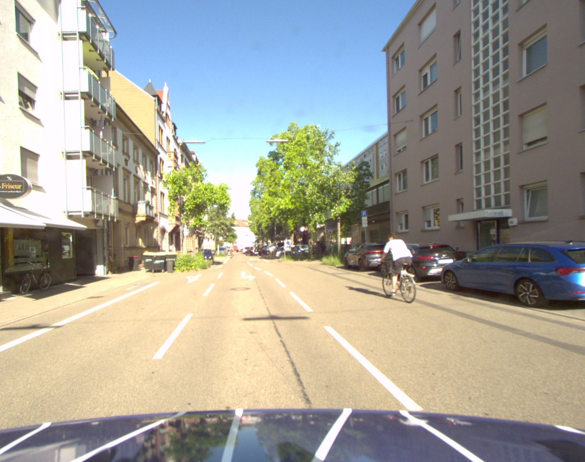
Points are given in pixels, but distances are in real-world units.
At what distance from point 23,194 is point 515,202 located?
59.1ft

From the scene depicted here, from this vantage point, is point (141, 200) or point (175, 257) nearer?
point (175, 257)

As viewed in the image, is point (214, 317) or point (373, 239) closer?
point (214, 317)

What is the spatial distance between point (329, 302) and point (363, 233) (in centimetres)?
2774

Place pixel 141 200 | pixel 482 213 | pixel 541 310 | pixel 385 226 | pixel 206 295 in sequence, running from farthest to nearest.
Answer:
1. pixel 385 226
2. pixel 141 200
3. pixel 482 213
4. pixel 206 295
5. pixel 541 310

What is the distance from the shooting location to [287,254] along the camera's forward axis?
121ft

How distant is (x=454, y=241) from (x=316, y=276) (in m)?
7.21

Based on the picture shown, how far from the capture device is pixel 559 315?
8.05 meters

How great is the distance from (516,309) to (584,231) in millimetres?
5183

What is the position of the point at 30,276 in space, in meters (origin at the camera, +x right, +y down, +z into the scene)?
(-9.58, 1.63, 10.18)

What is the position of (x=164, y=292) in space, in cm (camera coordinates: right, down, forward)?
(-495, 237, 1153)

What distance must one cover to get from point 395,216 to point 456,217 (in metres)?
8.31

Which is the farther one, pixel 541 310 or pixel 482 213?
pixel 482 213

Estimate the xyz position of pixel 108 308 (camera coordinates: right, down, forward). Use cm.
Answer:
(-555, 231, 873)

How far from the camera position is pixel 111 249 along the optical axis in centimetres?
1809

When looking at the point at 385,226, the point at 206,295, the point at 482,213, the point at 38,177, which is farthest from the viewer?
the point at 385,226

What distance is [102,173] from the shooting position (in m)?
17.5

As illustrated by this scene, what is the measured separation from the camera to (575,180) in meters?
12.2

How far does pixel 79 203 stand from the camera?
43.8 ft

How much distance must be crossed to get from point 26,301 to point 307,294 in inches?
380

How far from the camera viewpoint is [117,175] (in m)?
20.0

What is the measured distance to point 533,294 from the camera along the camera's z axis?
8.19 meters

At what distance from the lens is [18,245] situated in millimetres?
10251
